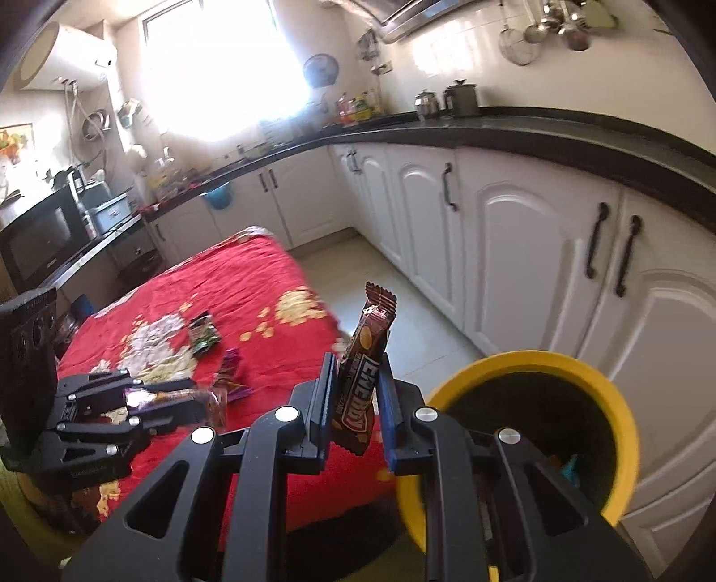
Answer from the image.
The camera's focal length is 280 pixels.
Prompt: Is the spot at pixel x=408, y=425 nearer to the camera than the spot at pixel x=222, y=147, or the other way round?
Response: spot at pixel x=408, y=425

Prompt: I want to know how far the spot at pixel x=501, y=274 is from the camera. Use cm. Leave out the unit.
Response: 56.5

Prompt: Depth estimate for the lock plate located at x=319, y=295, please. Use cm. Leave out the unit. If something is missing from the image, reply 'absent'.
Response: absent

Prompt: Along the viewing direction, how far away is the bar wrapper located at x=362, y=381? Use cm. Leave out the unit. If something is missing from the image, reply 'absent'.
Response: 10.8

